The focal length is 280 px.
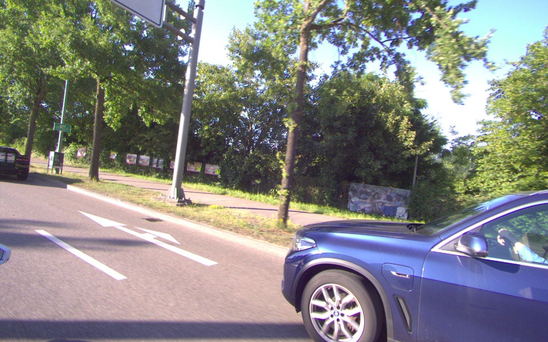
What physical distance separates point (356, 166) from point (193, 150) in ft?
39.1

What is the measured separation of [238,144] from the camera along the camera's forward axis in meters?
18.3

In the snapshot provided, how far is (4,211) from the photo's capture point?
638cm

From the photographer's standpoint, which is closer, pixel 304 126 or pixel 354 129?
pixel 354 129

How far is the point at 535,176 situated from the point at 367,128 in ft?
24.5

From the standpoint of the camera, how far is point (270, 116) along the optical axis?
17919mm

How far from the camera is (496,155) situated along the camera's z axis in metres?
14.0

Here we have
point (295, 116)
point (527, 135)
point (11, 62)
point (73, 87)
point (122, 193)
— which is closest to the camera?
point (295, 116)

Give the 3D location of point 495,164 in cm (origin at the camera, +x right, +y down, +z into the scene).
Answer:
(1128, -71, 1445)

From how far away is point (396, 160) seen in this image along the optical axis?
53.5 ft

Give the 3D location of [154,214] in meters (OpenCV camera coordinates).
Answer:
(-3.54, 1.00, 8.25)

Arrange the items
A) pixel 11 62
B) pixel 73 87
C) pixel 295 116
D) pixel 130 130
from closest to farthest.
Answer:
pixel 295 116, pixel 11 62, pixel 73 87, pixel 130 130

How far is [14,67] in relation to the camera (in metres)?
16.1

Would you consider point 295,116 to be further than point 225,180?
No

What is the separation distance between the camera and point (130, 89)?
1406cm

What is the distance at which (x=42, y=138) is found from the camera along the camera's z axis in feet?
95.4

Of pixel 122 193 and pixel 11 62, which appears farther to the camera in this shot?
pixel 11 62

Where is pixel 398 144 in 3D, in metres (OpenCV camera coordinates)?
(6.92, -1.87, 15.80)

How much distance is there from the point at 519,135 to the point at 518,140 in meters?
0.90

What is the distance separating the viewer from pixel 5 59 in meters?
16.1

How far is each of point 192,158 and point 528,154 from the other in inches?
750

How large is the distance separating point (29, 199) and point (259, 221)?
22.1ft

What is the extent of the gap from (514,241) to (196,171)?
21.4 metres
